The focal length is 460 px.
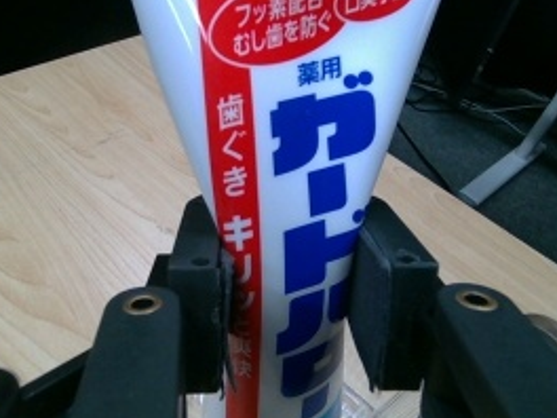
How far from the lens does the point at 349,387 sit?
1.018 feet

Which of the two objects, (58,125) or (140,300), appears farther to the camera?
(58,125)

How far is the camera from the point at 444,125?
69.27 inches

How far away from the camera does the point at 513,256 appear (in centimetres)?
42.1

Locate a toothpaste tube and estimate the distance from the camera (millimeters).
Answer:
(296, 131), 74 millimeters

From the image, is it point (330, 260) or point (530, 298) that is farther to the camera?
point (530, 298)

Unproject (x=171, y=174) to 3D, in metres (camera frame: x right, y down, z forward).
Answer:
(-0.099, -0.032, 0.418)

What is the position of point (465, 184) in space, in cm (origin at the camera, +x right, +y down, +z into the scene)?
(61.0, -8.1, 154.8)

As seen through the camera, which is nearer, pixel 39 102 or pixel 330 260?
pixel 330 260

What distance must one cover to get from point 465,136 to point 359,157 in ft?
5.931

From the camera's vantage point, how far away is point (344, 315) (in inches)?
3.77

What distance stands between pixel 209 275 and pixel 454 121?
6.169ft

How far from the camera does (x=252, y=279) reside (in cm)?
8.4

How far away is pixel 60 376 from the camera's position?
6.4 centimetres

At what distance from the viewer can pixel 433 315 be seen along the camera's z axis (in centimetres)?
7.4

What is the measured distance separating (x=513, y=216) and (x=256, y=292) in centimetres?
156.9

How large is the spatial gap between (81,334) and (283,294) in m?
0.264

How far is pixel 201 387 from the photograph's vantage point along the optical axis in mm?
79
